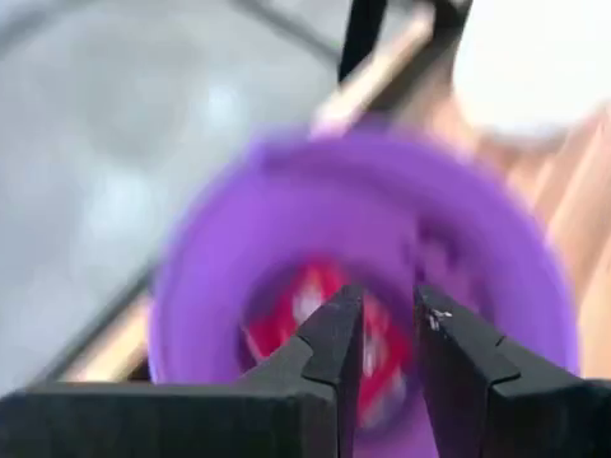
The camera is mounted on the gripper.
(1) The red packet @ (386, 344): still ahead of the fingertips after they advance 5 inches in the direction they face? Yes or no?
Solution: no
